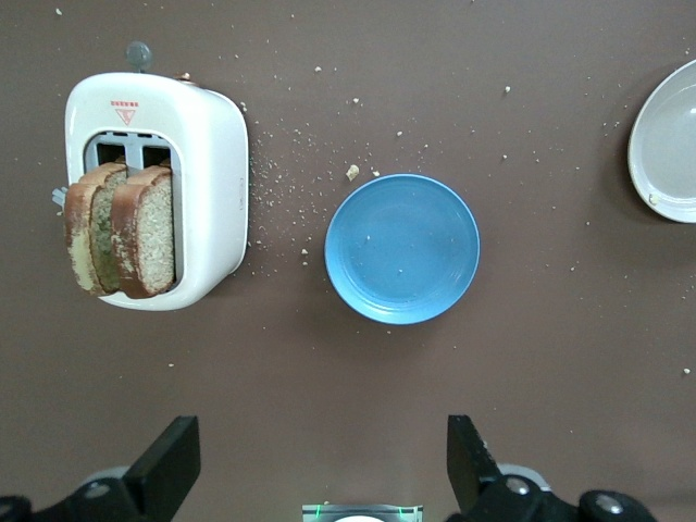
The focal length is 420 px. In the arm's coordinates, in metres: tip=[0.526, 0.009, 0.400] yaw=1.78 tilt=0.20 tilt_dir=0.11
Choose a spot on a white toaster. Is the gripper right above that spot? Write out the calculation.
White toaster: at (148, 119)
Where the gripper would land: (349, 225)
Offset right in the picture ≈ -0.170 m
Offset up in the picture ≈ 0.129 m
Picture right, in the arm's axes = (cos(yaw), sin(yaw)) = (cos(1.78), sin(1.78)) = (-0.208, 0.978)
Picture up, in the arm's axes = (-sin(yaw), cos(yaw)) = (-0.978, -0.208)
Move = offset right × picture right + offset up × picture up = -0.170 × (-0.208, 0.978) + 0.129 × (-0.978, -0.208) = (-0.091, -0.193) m
Goal = tip + move = (0.526, 0.009) + (-0.091, -0.193) = (0.435, -0.184) m
Distance to move = √((-0.091)² + (-0.193)²) = 0.213 m
Lined up (within 0.02 m)? 0.213 ≥ 0.02, so no
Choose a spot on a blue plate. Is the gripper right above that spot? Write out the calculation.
Blue plate: at (402, 249)
Where the gripper would land: (349, 225)
Offset right in the picture ≈ 0.069 m
Offset up in the picture ≈ -0.034 m
Picture right, in the arm's axes = (cos(yaw), sin(yaw)) = (cos(1.78), sin(1.78)) = (-0.208, 0.978)
Picture up, in the arm's axes = (-sin(yaw), cos(yaw)) = (-0.978, -0.208)
Move = offset right × picture right + offset up × picture up = 0.069 × (-0.208, 0.978) + (-0.034) × (-0.978, -0.208) = (0.019, 0.075) m
Goal = tip + move = (0.526, 0.009) + (0.019, 0.075) = (0.545, 0.084) m
Distance to move = √(0.019² + 0.075²) = 0.077 m
Lined up (within 0.02 m)? 0.077 ≥ 0.02, so no
